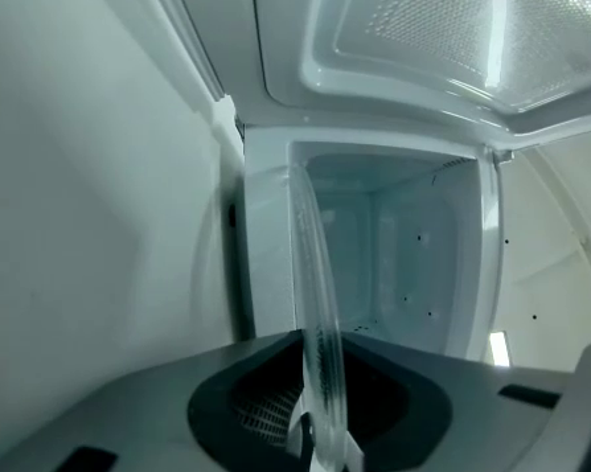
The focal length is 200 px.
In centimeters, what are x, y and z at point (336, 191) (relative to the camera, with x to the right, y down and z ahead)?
(7.7, -8.5, 36.5)

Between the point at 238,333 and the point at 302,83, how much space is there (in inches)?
6.72

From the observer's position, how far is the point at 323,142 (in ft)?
0.41

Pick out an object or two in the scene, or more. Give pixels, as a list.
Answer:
- clear glass turntable plate (319, 316)

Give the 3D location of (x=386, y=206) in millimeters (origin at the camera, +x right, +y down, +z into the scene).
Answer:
(165, -53, 337)

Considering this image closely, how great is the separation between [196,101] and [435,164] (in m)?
0.20

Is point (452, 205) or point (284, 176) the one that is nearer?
point (284, 176)

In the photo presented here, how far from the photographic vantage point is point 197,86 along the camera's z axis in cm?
8.1

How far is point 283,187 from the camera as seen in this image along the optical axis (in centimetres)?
12.3

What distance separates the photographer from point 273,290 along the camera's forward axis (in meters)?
0.12

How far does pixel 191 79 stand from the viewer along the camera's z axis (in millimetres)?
73

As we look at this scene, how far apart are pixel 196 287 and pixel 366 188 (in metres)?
0.33

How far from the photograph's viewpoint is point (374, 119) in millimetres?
104

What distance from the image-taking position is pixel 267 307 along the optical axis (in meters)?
0.12

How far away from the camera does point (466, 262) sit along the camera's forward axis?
15.5cm

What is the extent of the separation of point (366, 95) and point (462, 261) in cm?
18.2

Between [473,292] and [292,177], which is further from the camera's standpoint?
[473,292]

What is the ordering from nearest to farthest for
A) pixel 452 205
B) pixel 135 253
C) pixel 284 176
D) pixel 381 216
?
pixel 135 253, pixel 284 176, pixel 452 205, pixel 381 216
